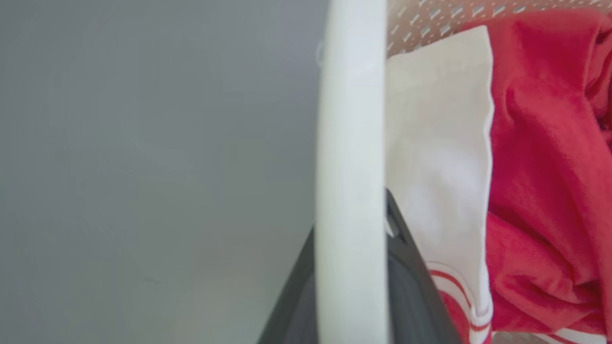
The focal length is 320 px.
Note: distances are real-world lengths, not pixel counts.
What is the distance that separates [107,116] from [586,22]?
403 mm

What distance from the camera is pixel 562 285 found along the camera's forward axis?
0.118 metres

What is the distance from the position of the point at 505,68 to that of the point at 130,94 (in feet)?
1.192

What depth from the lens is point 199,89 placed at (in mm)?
367

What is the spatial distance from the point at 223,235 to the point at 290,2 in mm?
276

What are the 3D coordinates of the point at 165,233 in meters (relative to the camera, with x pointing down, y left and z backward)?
(0.056, 0.126, -0.307)

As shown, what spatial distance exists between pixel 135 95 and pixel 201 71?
73 mm

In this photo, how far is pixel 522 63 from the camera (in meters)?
0.119

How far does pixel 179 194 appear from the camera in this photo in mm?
316

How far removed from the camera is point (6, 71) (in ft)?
1.166

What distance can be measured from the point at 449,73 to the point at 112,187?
0.350 meters

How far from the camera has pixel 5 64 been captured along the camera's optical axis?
1.168ft

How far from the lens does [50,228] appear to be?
1.125 ft

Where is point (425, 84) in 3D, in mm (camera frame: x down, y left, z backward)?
(-33, -45, -118)

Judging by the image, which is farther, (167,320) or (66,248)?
(66,248)

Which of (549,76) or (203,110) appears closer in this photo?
(549,76)

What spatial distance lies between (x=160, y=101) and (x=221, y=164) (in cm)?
10.8

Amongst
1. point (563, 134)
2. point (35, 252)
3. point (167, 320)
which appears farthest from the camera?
point (35, 252)

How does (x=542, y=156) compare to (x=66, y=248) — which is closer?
(x=542, y=156)

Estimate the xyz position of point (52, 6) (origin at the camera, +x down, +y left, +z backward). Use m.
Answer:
(-0.176, 0.268, -0.365)

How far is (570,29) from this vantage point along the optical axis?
0.114 metres

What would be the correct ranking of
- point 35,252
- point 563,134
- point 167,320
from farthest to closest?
point 35,252
point 167,320
point 563,134

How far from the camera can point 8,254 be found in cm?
33.7
